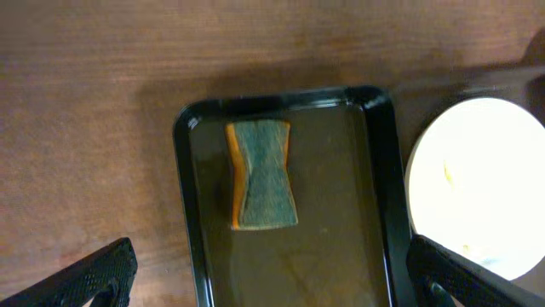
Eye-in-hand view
Question: Is the tray at (326, 263) within a radius of 4 inches around the gripper fingertips? Answer yes or no.
Answer: no

